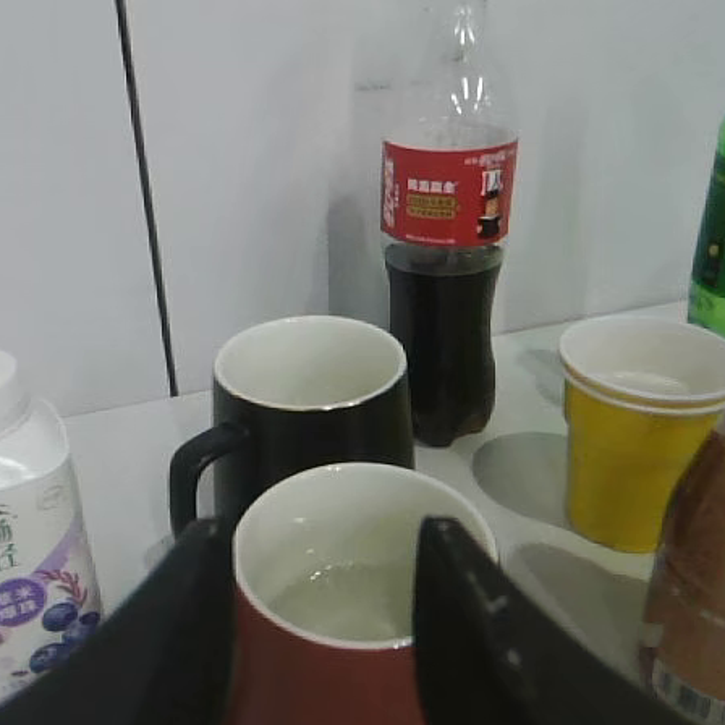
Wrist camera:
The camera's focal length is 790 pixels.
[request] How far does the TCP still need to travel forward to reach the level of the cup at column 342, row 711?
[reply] 5.2 cm.
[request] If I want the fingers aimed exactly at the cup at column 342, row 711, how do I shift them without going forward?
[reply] Right: 0.6 cm, down: 7.3 cm.
